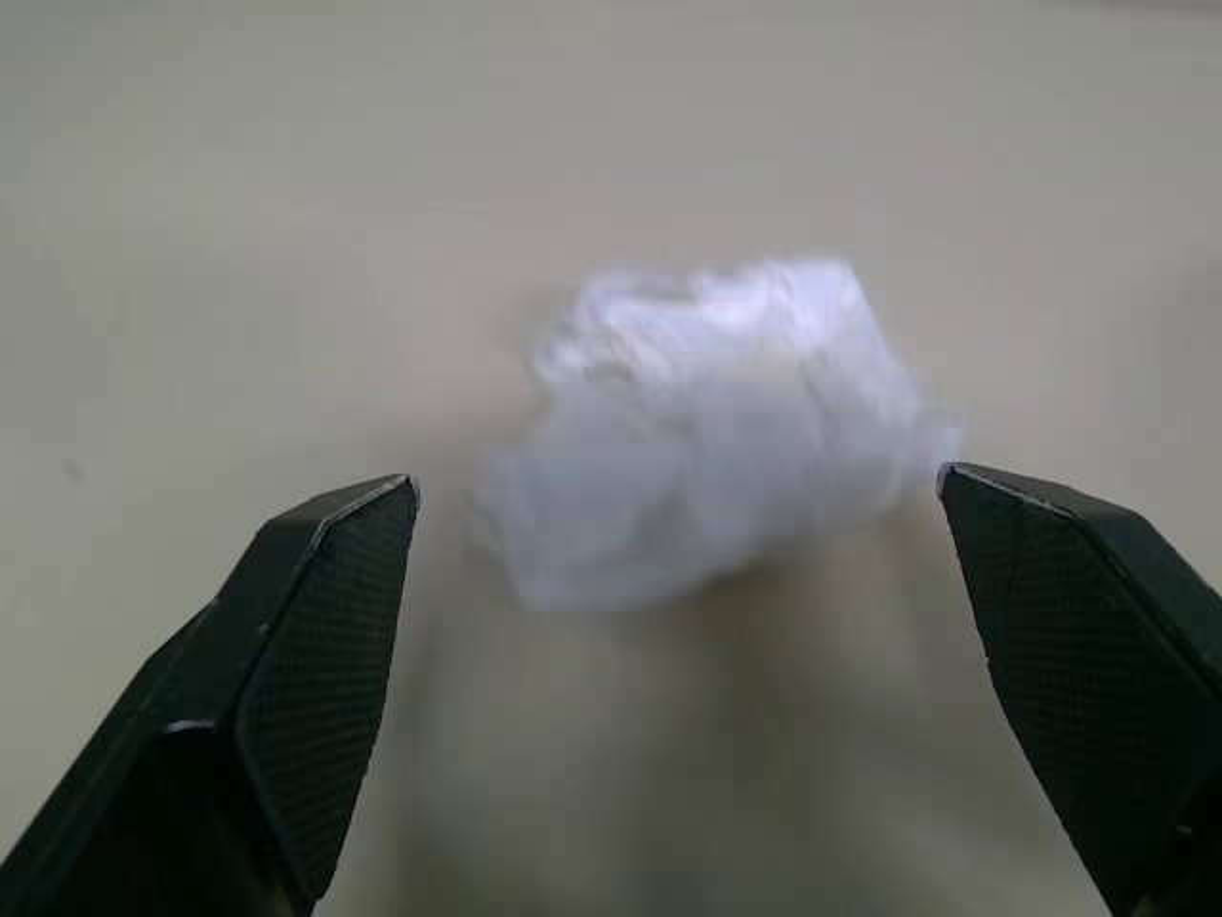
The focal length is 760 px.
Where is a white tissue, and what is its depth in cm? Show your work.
Location: (736, 415)
Edges: (478, 501), (881, 337)
Apparent size = sqrt((881 - 478)^2 + (501 - 337)^2) = 435 px
Physical size ≈ 7.8 cm
Distance = focal length * physical size / apparent size = 760 * 7.8 / 435 = 13.6 cm
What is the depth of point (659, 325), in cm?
14.1
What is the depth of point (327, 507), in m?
0.081
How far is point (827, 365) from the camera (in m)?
0.134
